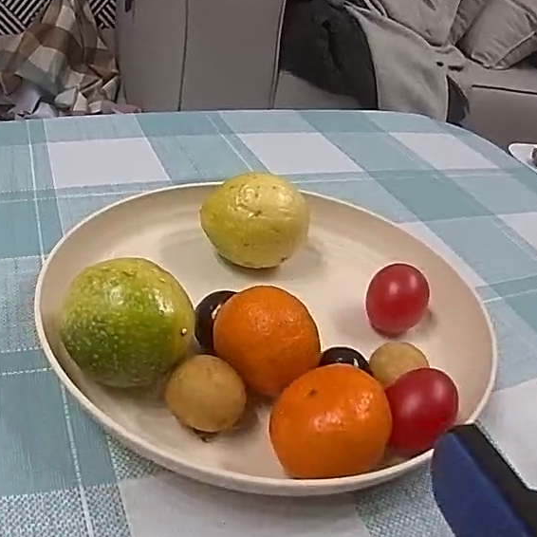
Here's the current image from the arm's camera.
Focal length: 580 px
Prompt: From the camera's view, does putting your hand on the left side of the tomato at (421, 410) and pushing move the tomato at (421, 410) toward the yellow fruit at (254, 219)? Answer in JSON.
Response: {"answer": "no"}

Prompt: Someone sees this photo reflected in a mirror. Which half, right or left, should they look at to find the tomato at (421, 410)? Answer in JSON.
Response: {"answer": "left"}

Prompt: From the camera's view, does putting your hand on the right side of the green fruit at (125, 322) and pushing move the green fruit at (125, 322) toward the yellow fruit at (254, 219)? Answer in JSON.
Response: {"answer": "no"}

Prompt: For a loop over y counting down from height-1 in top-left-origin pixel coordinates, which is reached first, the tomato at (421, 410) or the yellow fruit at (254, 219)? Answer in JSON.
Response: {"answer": "the tomato"}

